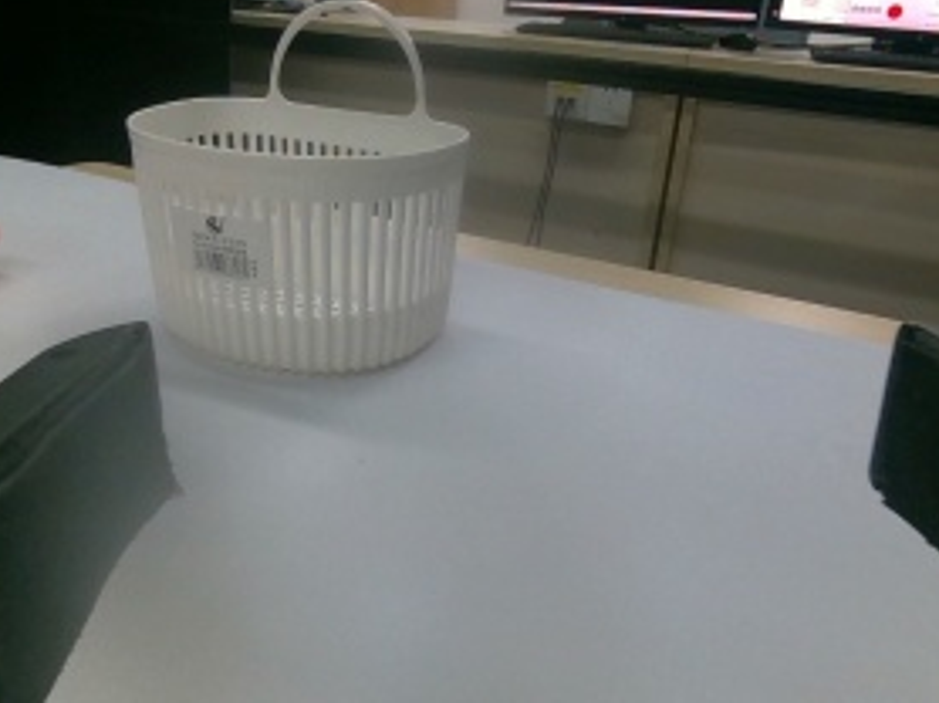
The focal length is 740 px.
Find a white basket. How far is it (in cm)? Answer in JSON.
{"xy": [298, 238], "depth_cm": 29.7}
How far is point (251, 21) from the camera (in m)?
1.432
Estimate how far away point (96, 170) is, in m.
0.708
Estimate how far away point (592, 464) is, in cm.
28.0
